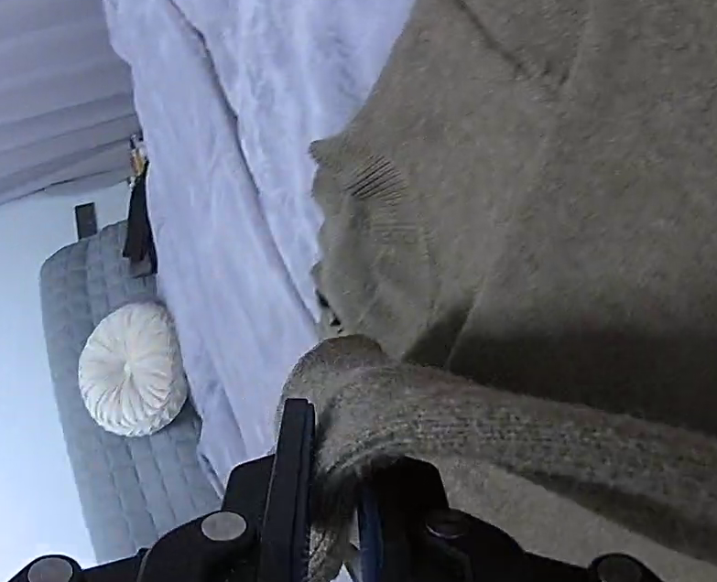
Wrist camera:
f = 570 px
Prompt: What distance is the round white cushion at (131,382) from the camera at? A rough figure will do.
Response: around 54 inches

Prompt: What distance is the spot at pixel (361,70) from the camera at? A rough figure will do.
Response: around 9 inches

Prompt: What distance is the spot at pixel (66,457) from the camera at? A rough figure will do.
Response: around 59 inches

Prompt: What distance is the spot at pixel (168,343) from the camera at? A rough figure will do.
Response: around 54 inches

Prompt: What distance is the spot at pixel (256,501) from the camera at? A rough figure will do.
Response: around 3 inches

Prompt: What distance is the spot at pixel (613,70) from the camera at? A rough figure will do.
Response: around 4 inches

